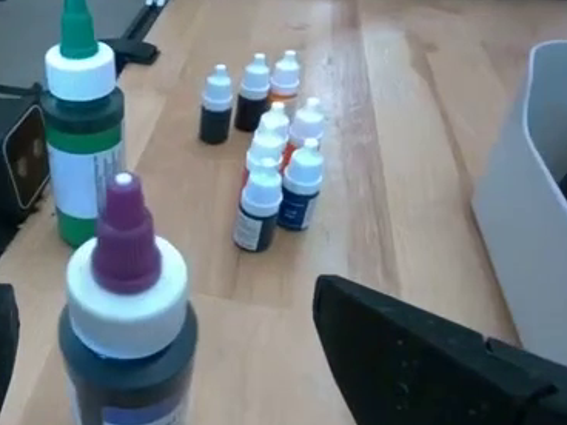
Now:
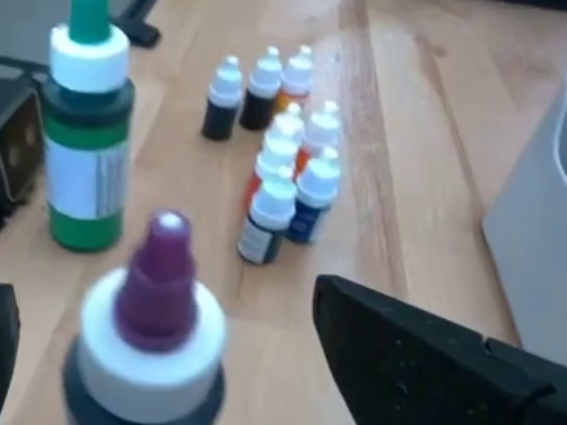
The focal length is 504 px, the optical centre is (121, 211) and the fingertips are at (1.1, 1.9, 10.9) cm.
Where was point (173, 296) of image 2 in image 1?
[135, 242]
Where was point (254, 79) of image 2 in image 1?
[245, 84]
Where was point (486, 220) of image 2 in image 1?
[474, 200]
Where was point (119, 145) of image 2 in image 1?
[114, 147]
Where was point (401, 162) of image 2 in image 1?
[391, 151]
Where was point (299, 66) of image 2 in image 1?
[286, 69]
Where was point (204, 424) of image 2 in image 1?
[182, 360]
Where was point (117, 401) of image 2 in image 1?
[101, 339]
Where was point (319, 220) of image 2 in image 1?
[310, 208]
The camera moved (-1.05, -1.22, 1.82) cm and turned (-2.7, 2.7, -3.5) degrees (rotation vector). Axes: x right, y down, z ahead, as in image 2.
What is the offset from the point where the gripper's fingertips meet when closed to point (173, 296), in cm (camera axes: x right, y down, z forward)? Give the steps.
Match in image 1: (135, 242)
Lens distortion: small
Corrected for the turn = (135, 242) rotated by (2.7, -2.7, 3.5) degrees = (110, 218)
Shift in y = 218 - 296 = -78 px
Pixels from centre = 218 - 211 = 7 px
Depth = (focal length × move down - pixels from centre × move ahead) / shift = (504 × (-1.22) - 7 × 1.82) / (-78) = (-614.88 - 12.74) / (-78) = -627.62 / (-78) = 8.0 cm
Right of the camera = (x - centre x) × depth / focal length = (173 - 121) × 8.0 / 504 = 0.8 cm
Down from the camera = (y - centre y) × depth / focal length = (296 - 211) × 8.0 / 504 = 1.3 cm
From the fingertips = (right, down, depth) - fingertips = (0.8, 1.3, 8.0) - (1.1, 1.9, 10.9) = (-0.3, -0.6, -2.9) cm
Is that point where the fingertips would close? maybe
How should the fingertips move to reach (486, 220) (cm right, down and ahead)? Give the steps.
Match in image 1: (474, 200)
Lens distortion: small
Corrected for the turn = (474, 200) rotated by (2.7, -2.7, 3.5) degrees = (441, 197)
Shift in x = 441 - 486 = -45 px
Pixels from centre = 441 - 121 = 320 px
Depth = (focal length × move right - pixels from centre × move ahead) / shift = (504 × (-1.05) - 320 × 1.82) / (-45) = (-529.2 - 582.4) / (-45) = -1111.6 / (-45) = 24.7 cm
Right of the camera ≈ 18.1 cm
Down from the camera ≈ 0.5 cm
From the fingertips = (right, down, depth) - fingertips = (18.1, 0.5, 24.7) - (1.1, 1.9, 10.9) = (17.0, -1.4, 13.8) cm
Is that point where the fingertips would close? no
